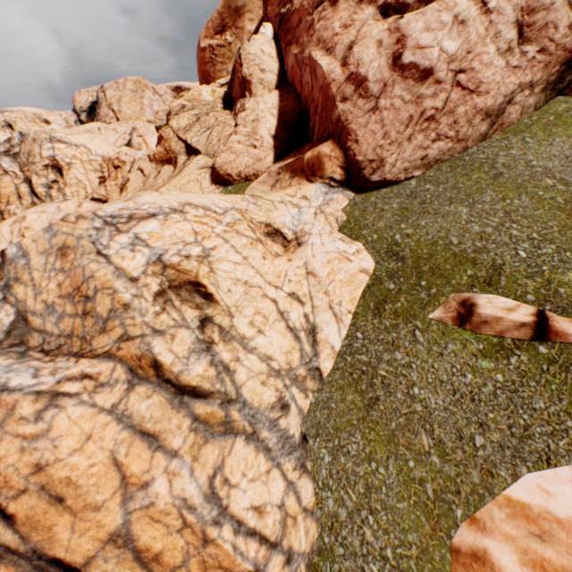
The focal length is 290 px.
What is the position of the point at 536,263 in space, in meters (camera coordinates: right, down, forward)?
(2.83, -0.26, 3.23)

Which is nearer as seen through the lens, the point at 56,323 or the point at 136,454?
the point at 136,454

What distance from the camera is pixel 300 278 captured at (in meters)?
4.03

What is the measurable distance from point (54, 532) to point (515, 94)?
25.5 ft

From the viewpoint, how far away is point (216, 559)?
2449 mm

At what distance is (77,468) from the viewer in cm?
240

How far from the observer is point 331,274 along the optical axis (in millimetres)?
4102

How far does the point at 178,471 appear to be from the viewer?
2.53 meters

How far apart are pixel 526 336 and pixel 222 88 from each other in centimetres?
1015

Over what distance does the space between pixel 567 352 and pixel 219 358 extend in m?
3.40

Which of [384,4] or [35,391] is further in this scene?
[384,4]

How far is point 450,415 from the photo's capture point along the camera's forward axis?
2908 mm

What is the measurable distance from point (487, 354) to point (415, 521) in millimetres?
1777

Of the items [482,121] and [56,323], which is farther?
[482,121]

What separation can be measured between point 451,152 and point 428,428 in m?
4.21

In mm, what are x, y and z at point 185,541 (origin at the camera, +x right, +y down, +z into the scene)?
(-867, 2199, 2465)

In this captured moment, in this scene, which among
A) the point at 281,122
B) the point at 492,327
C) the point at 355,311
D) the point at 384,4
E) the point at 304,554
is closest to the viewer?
the point at 304,554

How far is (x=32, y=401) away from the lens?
94.7 inches

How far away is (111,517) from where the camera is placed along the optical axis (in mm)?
2398

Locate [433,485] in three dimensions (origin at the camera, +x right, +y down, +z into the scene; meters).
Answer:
(1.39, 1.89, 2.70)

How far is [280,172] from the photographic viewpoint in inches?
243

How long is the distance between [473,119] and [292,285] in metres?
3.97

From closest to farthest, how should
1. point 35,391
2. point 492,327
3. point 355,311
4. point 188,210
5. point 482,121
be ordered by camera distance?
point 35,391 < point 492,327 < point 188,210 < point 355,311 < point 482,121
